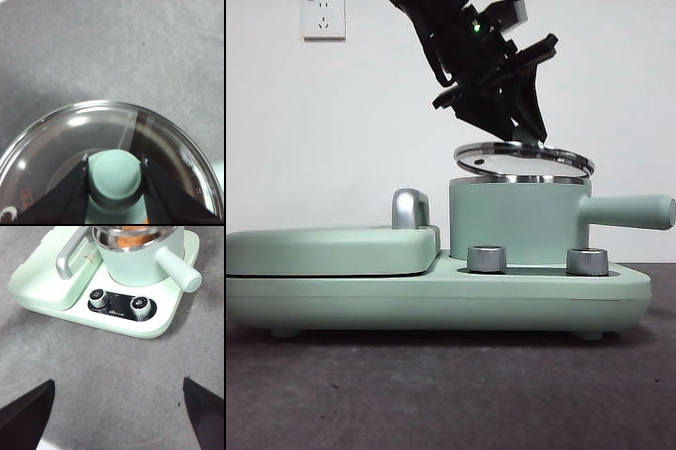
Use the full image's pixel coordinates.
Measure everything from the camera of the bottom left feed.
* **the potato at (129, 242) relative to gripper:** Right by 1.6 cm / up by 8.3 cm / forward by 26.3 cm
